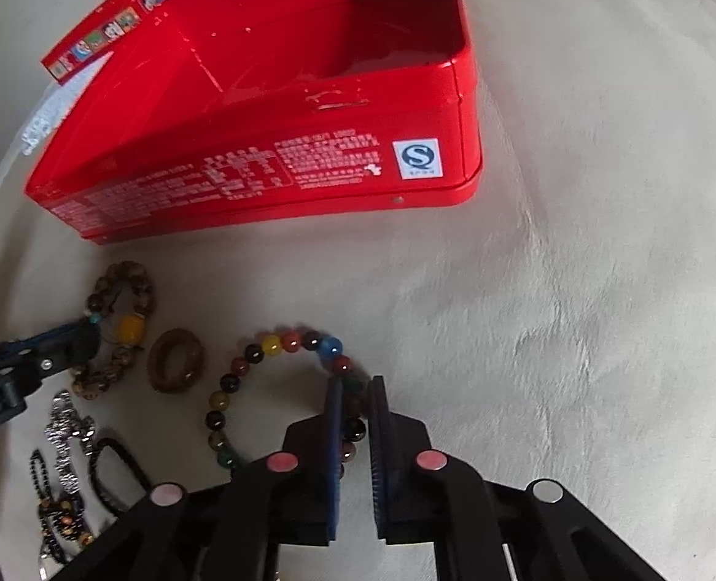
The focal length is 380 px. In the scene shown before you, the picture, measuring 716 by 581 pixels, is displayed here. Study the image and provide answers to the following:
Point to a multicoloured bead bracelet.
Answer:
(285, 343)

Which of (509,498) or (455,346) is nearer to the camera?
(509,498)

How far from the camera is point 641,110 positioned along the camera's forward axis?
0.14 metres

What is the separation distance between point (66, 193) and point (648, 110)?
315 mm

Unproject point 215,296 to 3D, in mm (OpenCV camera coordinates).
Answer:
(-64, 2, 162)

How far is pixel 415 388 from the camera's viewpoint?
0.407ft

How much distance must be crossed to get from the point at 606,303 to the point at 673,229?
0.05m

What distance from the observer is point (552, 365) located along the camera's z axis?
114 millimetres

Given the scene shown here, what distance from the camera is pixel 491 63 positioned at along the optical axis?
17.7cm

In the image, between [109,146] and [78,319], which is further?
[109,146]

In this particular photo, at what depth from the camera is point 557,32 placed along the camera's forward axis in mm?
177

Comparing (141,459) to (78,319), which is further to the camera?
(78,319)

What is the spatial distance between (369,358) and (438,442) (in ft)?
0.13

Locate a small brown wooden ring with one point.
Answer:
[175, 358]

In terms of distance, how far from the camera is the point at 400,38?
0.21 metres

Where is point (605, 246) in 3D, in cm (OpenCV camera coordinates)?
(9.6, -1.7, 12.3)

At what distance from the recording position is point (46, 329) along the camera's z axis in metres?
0.20

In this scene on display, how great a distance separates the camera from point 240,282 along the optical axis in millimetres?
161

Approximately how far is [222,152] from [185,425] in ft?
0.37
